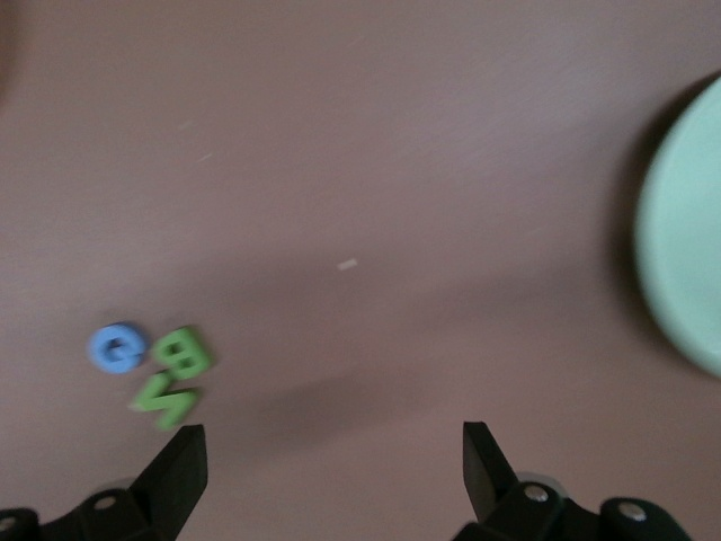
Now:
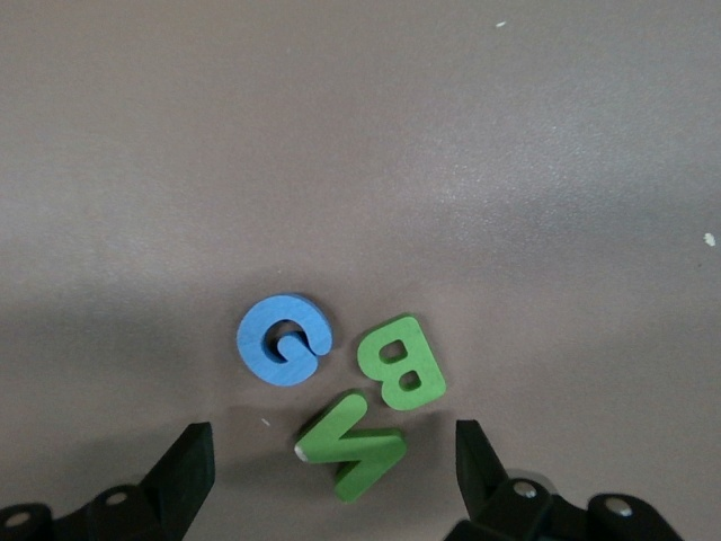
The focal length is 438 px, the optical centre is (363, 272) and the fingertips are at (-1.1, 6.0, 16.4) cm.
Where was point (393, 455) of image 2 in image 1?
[188, 402]
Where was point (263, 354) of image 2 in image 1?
[105, 358]
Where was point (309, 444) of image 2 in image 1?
[139, 402]
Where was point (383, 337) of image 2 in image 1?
[171, 341]
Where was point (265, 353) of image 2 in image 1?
[106, 357]
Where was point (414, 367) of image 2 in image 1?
[189, 355]
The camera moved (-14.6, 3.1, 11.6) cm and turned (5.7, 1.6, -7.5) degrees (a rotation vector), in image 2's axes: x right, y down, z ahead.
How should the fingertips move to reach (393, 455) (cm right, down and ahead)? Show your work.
Same point in image 1: (188, 402)
Lens distortion: small
Without the rotation = (188, 402) rotated by (-5.7, -1.6, 7.5) degrees = (148, 427)
Shift in x = 148 - 393 = -245 px
Pixels from centre = 148 - 363 = -215 px
Depth = (focal length · move right - pixels from centre · move ahead) / shift = (438 · (-14.6) - (-215) · 11.6) / (-245) = (-6394.8 - (-2494)) / (-245) = -3900.8 / (-245) = 15.9 cm
Right of the camera = (x - centre x) · depth / focal length = (393 - 363) · 15.9 / 438 = 1.1 cm
Down from the camera = (y - centre y) · depth / focal length = (455 - 272) · 15.9 / 438 = 6.6 cm
From the fingertips = (right, down, depth) - fingertips = (1.1, 6.6, 15.9) - (-1.1, 6.0, 16.4) = (2.2, 0.6, -0.5) cm
Between the fingers? maybe
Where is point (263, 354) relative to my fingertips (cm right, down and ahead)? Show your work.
Same point in image 1: (105, 358)
Lens distortion: small
Without the rotation = (105, 358) rotated by (-5.7, -1.6, 7.5) degrees = (70, 369)
Shift in x = 70 - 263 = -193 px
Pixels from centre = 70 - 363 = -293 px
Depth = (focal length · move right - pixels from centre · move ahead) / shift = (438 · (-14.6) - (-293) · 11.6) / (-193) = (-6394.8 - (-3398.8)) / (-193) = -2996 / (-193) = 15.5 cm
Right of the camera = (x - centre x) · depth / focal length = (263 - 363) · 15.5 / 438 = -3.5 cm
Down from the camera = (y - centre y) · depth / focal length = (354 - 272) · 15.5 / 438 = 2.9 cm
From the fingertips = (right, down, depth) - fingertips = (-3.5, 2.9, 15.5) - (-1.1, 6.0, 16.4) = (-2.4, -3.1, -0.9) cm
Between the fingers? no
